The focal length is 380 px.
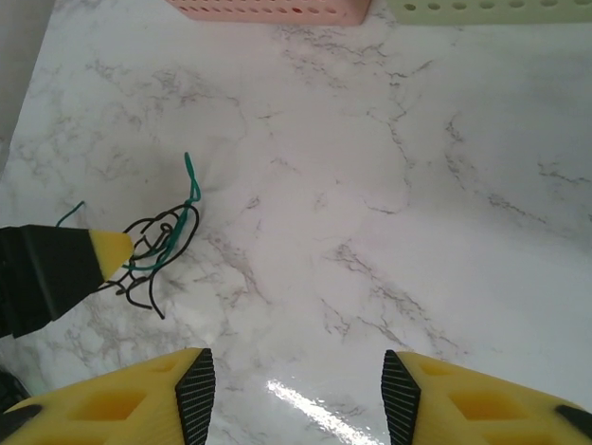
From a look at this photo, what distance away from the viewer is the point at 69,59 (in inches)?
19.15

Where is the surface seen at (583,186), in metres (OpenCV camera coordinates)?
(0.146, -0.018, 0.188)

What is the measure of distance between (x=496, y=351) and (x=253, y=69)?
272 millimetres

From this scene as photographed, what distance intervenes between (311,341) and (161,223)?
0.593 ft

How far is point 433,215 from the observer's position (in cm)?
22.4

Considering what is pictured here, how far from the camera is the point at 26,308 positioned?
0.211m

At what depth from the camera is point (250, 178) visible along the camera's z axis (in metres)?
0.300

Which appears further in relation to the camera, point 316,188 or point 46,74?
point 46,74

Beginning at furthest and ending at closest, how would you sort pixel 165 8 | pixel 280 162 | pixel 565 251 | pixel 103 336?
1. pixel 165 8
2. pixel 103 336
3. pixel 280 162
4. pixel 565 251

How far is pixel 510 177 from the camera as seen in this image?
206 millimetres

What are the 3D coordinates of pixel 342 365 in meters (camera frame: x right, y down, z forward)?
(0.030, 0.091, 0.237)

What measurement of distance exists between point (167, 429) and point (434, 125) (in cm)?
22.2

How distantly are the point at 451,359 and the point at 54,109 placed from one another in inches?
21.18

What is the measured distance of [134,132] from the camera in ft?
1.273

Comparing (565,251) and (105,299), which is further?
(105,299)

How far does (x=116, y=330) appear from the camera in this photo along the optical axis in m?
0.353

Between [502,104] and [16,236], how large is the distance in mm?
286

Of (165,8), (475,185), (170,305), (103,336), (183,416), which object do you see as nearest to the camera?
(183,416)

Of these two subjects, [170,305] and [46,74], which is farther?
[46,74]

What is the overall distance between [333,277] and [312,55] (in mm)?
170

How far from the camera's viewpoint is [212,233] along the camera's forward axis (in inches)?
12.23

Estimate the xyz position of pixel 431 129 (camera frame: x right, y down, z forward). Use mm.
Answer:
(84, -58, 232)

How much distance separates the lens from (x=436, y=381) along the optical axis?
7.1 centimetres
